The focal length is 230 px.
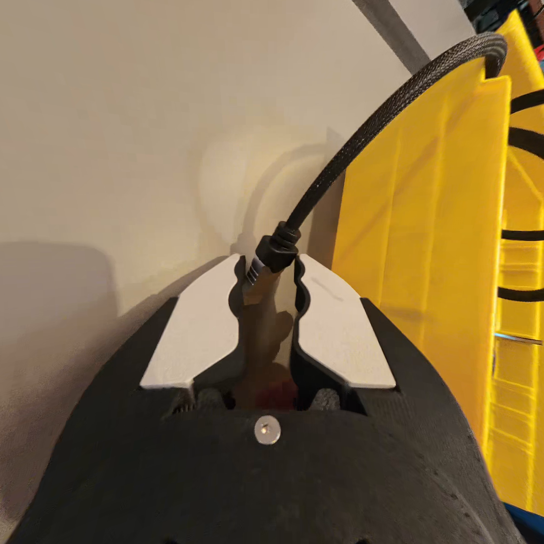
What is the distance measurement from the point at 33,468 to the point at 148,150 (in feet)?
0.509

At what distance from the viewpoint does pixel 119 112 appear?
4.56 inches

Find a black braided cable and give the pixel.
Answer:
(353,141)

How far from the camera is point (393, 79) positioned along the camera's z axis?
239mm

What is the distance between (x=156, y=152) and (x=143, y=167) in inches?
0.45

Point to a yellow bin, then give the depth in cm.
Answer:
[524, 118], 14.8 cm

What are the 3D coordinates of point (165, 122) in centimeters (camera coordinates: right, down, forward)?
(-5.9, -8.3, 12.7)

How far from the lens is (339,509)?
40 millimetres

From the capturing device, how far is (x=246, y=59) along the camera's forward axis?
15.3 centimetres

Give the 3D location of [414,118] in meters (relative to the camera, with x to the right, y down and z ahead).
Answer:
(0.084, -0.091, 0.135)

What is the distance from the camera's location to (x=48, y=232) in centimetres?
10.2

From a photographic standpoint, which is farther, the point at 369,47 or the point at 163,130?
the point at 369,47

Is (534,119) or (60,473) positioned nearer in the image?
(60,473)

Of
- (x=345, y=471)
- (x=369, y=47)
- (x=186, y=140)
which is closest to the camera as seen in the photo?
(x=345, y=471)

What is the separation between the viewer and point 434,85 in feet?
0.417

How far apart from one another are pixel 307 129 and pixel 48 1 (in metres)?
0.150

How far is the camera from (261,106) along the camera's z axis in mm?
158

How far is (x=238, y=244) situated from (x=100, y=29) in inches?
4.92

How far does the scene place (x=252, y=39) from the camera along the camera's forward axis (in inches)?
6.12
